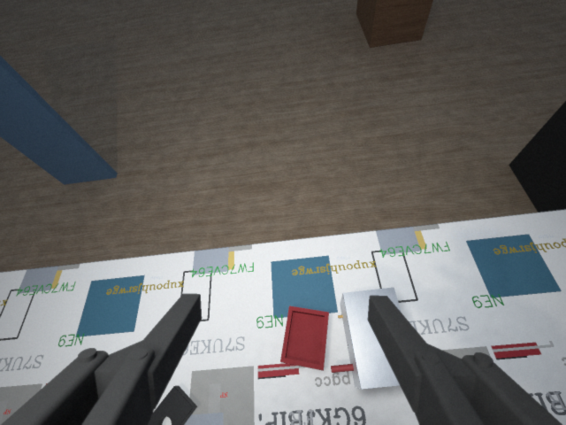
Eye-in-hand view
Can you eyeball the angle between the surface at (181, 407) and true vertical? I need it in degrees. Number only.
90
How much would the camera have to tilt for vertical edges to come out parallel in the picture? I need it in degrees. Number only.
59
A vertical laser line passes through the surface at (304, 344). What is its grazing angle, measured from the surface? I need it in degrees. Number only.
90
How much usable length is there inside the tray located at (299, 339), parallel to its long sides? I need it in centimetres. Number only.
6.7
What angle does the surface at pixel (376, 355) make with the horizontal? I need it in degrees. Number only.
0
